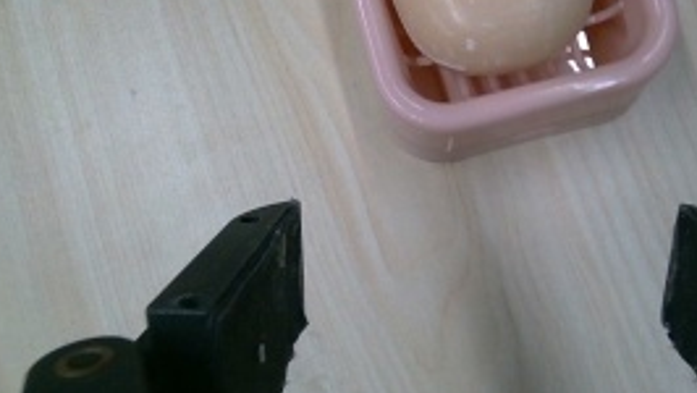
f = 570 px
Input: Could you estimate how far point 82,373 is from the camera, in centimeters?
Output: 6.7 cm
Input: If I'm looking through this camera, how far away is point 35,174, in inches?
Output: 7.9 in
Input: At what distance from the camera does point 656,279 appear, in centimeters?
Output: 16.5 cm
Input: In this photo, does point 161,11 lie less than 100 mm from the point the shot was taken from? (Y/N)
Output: N
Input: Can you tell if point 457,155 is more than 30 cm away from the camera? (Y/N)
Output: N
